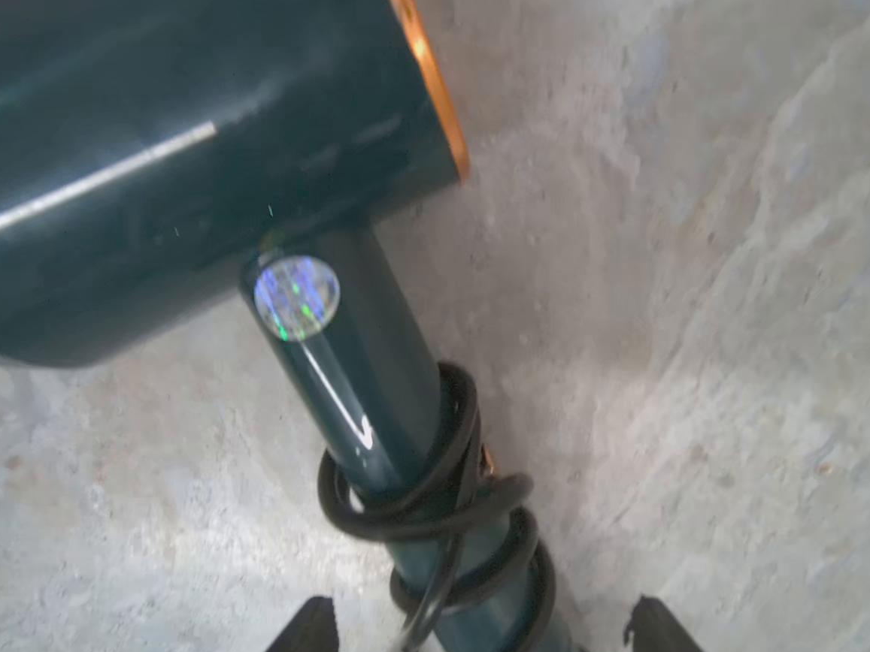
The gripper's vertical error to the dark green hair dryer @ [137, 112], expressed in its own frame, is eight centimetres up.
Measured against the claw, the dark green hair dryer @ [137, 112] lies left.
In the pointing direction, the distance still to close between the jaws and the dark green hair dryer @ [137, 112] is three centimetres.
